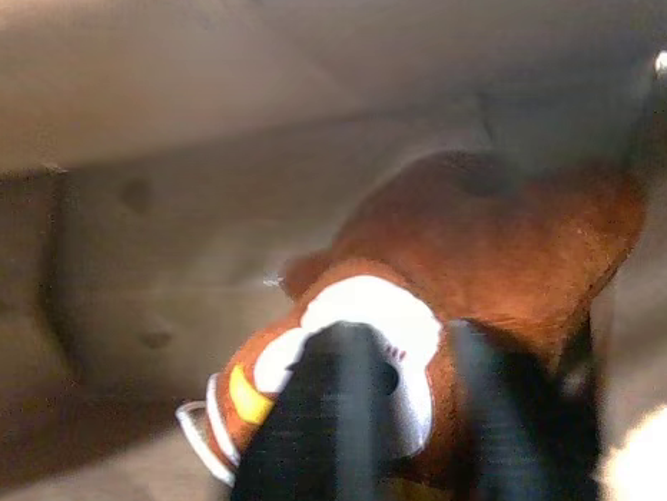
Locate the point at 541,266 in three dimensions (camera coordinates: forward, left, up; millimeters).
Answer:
(114, -42, -3)

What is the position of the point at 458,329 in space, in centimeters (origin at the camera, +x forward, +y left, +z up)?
(9.9, -2.2, -1.4)

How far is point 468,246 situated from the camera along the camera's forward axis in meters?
0.115

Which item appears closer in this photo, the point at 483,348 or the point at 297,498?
the point at 297,498

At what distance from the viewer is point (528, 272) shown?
11.3cm

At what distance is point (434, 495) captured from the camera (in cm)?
9.4

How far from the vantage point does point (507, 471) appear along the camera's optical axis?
0.066m

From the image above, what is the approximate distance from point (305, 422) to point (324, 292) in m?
0.039

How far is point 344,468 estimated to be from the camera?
0.064 metres

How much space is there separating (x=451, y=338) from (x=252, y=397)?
3.8 cm

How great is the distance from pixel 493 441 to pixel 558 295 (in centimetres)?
5.1

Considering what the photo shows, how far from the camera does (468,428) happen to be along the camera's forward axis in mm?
83

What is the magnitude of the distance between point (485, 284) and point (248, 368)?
0.049m

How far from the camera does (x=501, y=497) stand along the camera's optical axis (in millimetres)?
64

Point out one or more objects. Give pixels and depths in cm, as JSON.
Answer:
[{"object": "brown plush toy", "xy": [513, 239], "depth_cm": 11.7}]

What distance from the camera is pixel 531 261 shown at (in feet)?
0.376
